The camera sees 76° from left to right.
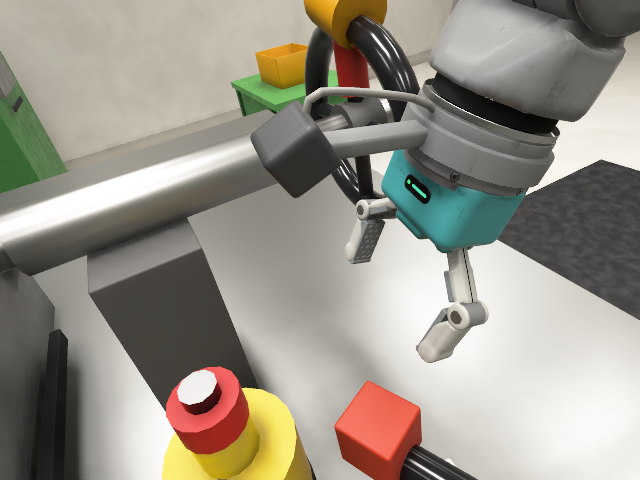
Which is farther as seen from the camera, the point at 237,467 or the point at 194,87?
the point at 194,87

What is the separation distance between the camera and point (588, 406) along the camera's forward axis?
339 mm

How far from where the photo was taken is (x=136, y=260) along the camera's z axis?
29.9 cm

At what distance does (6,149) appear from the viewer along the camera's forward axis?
2.17m

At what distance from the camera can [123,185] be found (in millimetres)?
309

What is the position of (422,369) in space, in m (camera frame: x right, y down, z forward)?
(0.098, 0.124, 0.394)

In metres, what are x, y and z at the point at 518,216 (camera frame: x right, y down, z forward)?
(0.953, -0.113, 1.976)

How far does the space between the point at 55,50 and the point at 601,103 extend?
13.245 feet

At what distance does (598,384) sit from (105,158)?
3.96 metres

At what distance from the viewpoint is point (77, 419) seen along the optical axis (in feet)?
1.35

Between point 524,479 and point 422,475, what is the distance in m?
0.14

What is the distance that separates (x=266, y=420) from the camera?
0.22 meters

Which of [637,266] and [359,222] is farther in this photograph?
[637,266]

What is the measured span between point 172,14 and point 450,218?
387.6 cm

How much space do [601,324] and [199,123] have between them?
3.88 m

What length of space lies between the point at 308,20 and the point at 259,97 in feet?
6.19

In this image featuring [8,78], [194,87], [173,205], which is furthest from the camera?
[194,87]

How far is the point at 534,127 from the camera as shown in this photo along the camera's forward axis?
16.3 centimetres

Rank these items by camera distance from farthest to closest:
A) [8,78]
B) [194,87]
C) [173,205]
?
1. [194,87]
2. [8,78]
3. [173,205]

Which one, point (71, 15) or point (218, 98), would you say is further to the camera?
point (218, 98)

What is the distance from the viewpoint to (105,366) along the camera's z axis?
18.34 inches

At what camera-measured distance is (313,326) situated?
0.46 metres

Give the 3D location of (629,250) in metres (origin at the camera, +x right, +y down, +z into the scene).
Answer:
(1.252, 0.042, 1.665)
